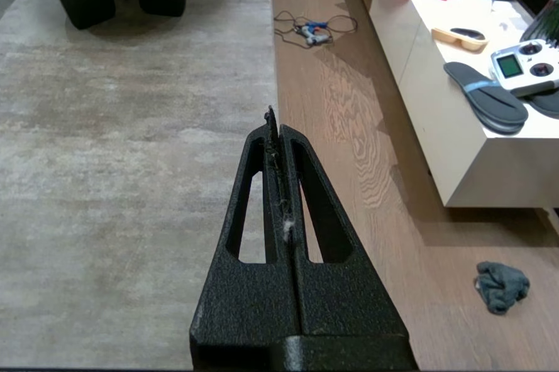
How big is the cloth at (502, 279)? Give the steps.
True size ≈ 11.9 cm
Edges: (481, 296), (516, 269)
Apparent size = √((516 - 481)² + (296 - 269)²) = 44 px
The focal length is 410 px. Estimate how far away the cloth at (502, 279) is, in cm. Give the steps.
Depth = focal length × true size / apparent size = 410 × 11.9 / 44 = 110.9 cm
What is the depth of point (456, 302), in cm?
111.8
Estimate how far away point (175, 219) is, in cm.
129.4
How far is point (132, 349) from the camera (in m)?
1.038
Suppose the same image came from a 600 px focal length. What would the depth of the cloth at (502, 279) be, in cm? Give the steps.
Depth = focal length × true size / apparent size = 600 × 11.9 / 44 = 162.3 cm
